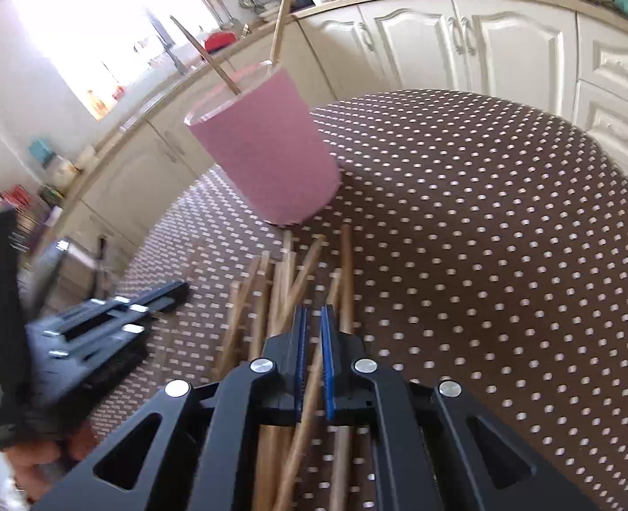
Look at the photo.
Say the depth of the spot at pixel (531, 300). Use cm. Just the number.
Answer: 11.6
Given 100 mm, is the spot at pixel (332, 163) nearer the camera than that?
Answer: No
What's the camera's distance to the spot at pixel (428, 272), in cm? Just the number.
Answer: 15.4
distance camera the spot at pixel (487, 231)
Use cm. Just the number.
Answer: 14.9
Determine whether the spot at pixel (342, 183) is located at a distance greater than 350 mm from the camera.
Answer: No
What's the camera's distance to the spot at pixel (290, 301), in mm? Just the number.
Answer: 180
